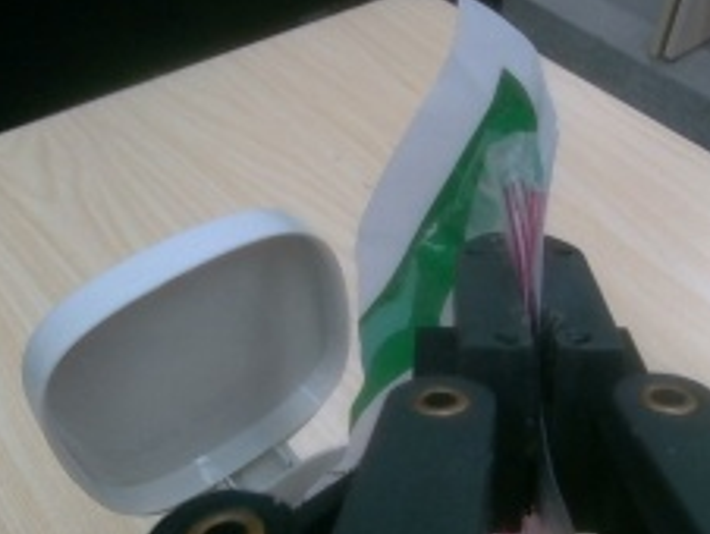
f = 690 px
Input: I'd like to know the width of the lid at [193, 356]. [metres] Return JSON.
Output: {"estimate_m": 0.075}
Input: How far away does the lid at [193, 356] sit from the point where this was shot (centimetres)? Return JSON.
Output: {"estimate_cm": 16.1}
